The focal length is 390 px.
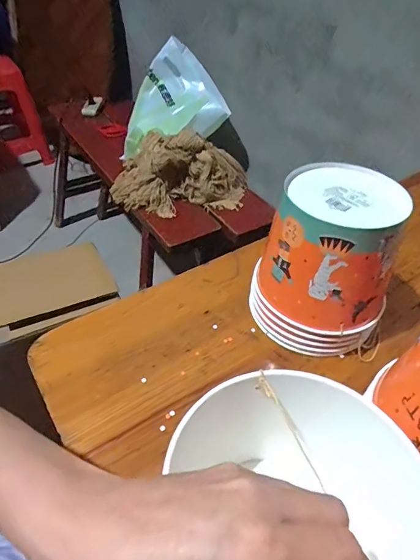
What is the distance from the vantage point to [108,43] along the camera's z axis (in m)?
1.359

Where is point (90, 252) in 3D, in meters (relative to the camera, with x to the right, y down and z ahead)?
(-0.290, -0.068, 0.941)

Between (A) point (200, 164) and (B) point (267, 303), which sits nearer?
(B) point (267, 303)

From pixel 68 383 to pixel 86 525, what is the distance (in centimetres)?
27.9

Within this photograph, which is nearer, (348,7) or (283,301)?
(283,301)

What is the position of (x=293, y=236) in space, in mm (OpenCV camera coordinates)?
(86, -45, 398)

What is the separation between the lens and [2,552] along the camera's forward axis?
1.465 feet

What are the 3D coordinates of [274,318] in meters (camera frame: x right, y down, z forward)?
(0.079, 0.047, 0.472)

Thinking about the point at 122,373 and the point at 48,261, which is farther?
the point at 48,261

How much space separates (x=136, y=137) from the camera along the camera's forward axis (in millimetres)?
1115

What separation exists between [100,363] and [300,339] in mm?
239

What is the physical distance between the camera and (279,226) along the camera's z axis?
1.383 ft

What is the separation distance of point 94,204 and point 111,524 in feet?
5.747

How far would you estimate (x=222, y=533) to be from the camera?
15.7 centimetres

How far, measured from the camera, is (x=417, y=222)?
26.57 inches

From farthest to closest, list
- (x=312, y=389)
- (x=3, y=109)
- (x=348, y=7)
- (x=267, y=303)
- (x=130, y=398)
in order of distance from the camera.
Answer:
(x=3, y=109), (x=348, y=7), (x=267, y=303), (x=130, y=398), (x=312, y=389)

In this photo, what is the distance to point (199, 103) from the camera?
3.776 feet

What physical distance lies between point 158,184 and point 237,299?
57.8 centimetres

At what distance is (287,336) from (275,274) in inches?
3.40

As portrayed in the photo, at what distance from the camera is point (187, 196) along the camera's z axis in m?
1.059

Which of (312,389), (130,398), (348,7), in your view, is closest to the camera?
(312,389)

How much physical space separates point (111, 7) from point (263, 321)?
1.275m

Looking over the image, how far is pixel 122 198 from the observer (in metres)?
1.046
